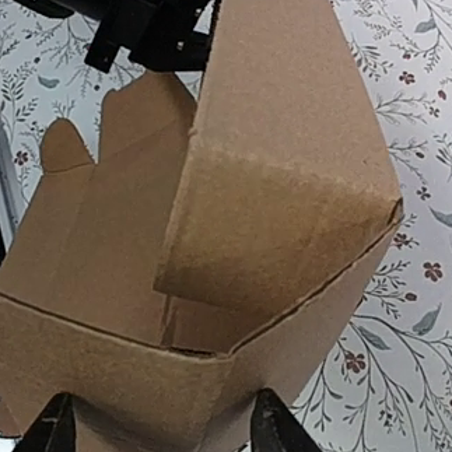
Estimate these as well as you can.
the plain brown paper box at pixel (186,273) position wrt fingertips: right 0.6 cm; up 1.7 cm; forward 2.9 cm
